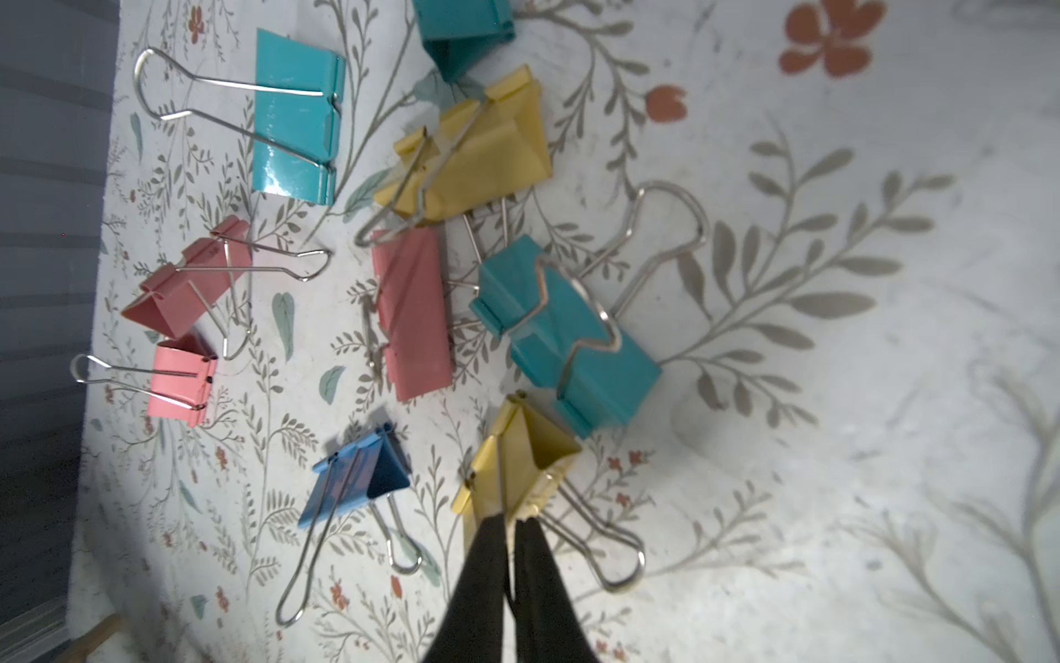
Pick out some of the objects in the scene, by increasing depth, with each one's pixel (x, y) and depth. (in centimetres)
blue binder clip: [563, 339]; 9.2 cm
pink binder clip: [409, 301]; 11.8 cm
blue binder clip: [298, 88]; 13.3 cm
pink binder clip: [174, 298]; 14.4 cm
pink binder clip: [183, 371]; 21.2 cm

